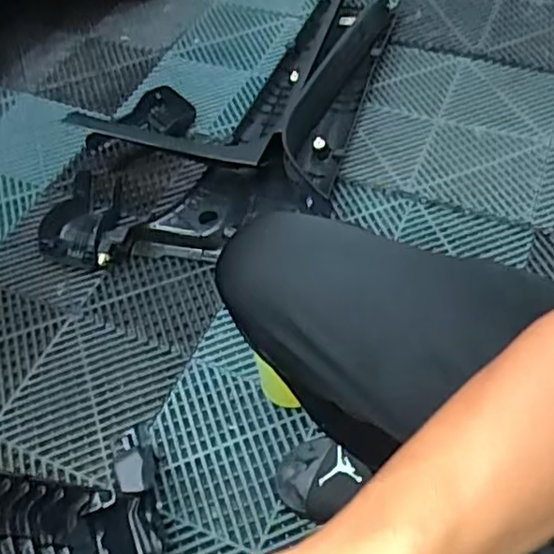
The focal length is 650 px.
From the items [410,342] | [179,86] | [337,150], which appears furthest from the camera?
[179,86]

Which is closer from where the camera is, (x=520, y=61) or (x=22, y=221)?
(x=22, y=221)

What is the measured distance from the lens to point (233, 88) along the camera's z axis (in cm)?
122.5

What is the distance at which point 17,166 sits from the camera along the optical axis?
1.128m

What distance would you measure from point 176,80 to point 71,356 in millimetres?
575

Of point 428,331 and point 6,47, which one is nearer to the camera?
point 428,331

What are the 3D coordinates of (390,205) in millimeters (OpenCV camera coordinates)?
(187, -117, 1048)

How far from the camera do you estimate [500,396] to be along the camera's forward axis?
28.6cm

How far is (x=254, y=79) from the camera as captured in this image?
124.8 cm

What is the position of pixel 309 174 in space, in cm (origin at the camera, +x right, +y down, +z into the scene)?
(5.4, -17.0, 106.9)

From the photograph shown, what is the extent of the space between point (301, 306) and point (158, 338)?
499 millimetres

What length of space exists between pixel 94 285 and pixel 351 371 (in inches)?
24.30

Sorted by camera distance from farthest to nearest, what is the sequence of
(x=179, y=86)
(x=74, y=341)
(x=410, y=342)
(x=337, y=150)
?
(x=179, y=86), (x=337, y=150), (x=74, y=341), (x=410, y=342)

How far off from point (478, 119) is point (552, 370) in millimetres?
957

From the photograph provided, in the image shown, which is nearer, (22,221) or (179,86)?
(22,221)

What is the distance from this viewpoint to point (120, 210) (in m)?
1.080

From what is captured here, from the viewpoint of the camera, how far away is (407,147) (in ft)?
3.647

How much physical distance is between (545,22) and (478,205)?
54.2cm

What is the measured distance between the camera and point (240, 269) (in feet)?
1.615

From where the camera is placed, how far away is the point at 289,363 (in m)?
0.504

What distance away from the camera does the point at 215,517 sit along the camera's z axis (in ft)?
2.593

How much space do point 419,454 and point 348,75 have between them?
1044 millimetres

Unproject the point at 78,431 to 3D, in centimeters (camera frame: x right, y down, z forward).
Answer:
(-26.0, 20.3, 87.1)
